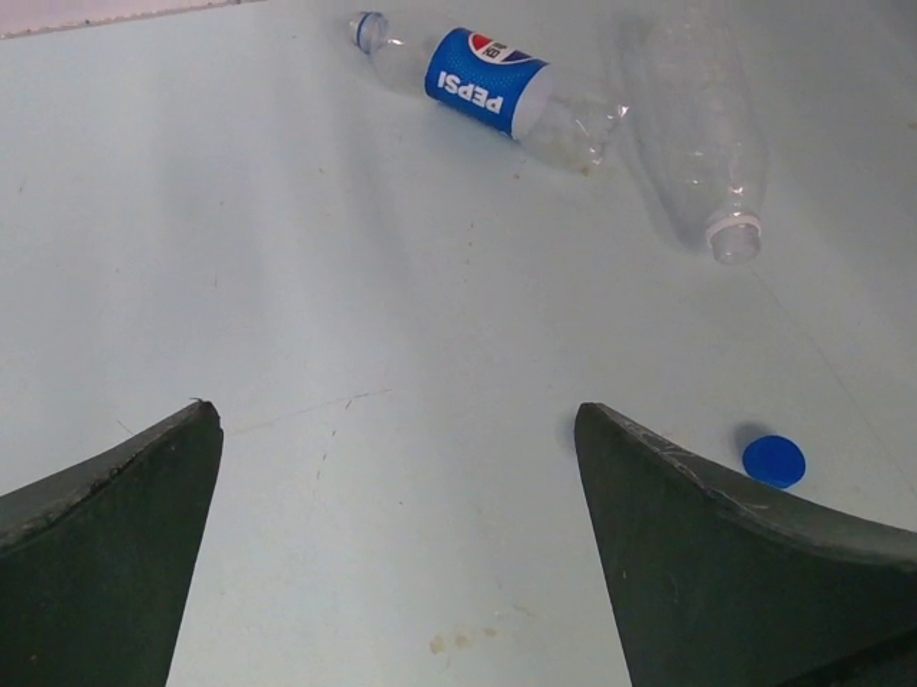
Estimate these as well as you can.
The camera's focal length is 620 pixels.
Q1. With pixel x growing to the right, is the x of the blue cap at [775, 465] minus the x of the bottle at [552, 108] negative or positive?
A) positive B) negative
A1. A) positive

Q2. If the bottle at [552, 108] and the blue cap at [775, 465] were both pushed rightward across the camera's view, which of the blue cap at [775, 465] or the bottle at [552, 108] would be in the lead?
A) the blue cap B) the bottle
A2. A) the blue cap

